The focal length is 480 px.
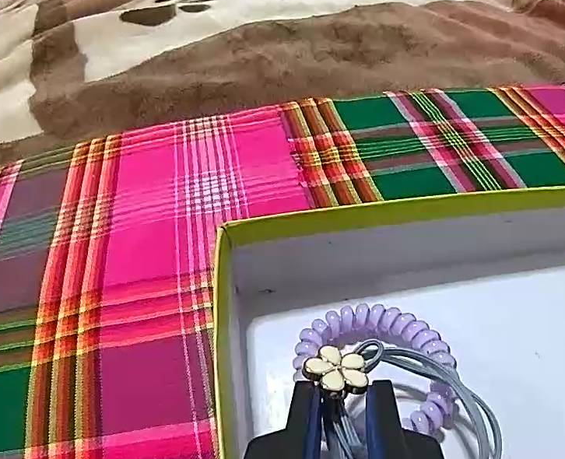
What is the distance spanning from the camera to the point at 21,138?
0.41 m

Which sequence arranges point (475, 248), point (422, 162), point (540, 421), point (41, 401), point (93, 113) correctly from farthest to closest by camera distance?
1. point (93, 113)
2. point (422, 162)
3. point (475, 248)
4. point (41, 401)
5. point (540, 421)

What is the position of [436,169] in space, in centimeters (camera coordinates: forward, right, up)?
(23.0, 7.6, 3.1)

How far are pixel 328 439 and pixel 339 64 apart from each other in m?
0.43

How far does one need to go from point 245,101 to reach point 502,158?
0.848ft

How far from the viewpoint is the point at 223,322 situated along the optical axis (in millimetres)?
136

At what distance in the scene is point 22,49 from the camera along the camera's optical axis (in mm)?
553

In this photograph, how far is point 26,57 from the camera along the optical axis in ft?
1.77

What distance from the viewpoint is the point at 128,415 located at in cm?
14.4

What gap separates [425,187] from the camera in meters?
0.22

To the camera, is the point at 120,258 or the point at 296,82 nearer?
the point at 120,258

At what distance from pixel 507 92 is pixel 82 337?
296 millimetres

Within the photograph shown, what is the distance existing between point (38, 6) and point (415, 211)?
33.65 inches

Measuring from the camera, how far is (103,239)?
208mm

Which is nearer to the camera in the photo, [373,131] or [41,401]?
[41,401]

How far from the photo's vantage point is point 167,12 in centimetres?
59.9

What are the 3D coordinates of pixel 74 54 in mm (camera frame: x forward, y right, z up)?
(548, -273, 227)

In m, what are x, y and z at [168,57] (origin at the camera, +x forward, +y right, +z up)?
(0.499, -0.130, 0.191)

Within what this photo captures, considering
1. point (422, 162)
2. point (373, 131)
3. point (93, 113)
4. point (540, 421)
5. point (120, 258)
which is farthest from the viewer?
point (93, 113)

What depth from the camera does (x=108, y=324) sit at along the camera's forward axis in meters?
0.17

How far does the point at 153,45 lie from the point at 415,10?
0.35 meters

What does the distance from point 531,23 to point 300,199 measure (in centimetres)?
60.1

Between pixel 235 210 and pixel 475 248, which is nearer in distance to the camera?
pixel 475 248
